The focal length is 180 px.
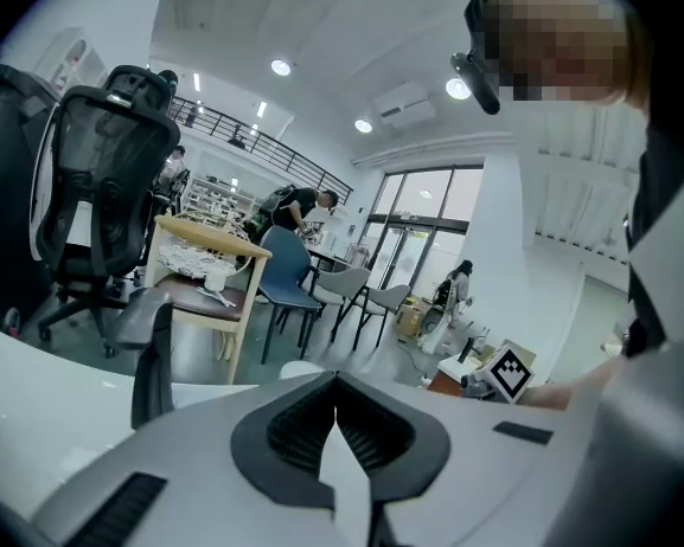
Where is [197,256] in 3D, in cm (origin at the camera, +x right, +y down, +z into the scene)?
(-83.5, -11.1, 86.2)

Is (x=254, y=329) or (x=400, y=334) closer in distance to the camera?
(x=254, y=329)

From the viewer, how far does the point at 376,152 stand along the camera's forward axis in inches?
221.02

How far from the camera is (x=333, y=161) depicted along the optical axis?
5707mm

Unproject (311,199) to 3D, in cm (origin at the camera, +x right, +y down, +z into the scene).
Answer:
(-30.9, -76.3, 175.6)

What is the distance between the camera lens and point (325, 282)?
1315mm

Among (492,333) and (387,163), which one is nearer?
(492,333)

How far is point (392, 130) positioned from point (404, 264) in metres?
4.14

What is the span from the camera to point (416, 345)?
253.7 centimetres

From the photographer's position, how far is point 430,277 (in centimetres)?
396.9

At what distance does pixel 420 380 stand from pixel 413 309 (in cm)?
170.8

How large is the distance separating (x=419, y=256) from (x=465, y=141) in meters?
3.11

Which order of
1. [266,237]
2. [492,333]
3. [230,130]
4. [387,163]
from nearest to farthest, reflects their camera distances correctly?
[266,237] → [492,333] → [230,130] → [387,163]

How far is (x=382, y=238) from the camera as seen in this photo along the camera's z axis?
5.39 meters

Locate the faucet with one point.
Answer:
(151, 359)

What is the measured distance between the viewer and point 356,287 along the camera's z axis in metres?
1.41

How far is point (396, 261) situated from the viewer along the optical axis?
4.85 metres

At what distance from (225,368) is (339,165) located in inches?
263.92
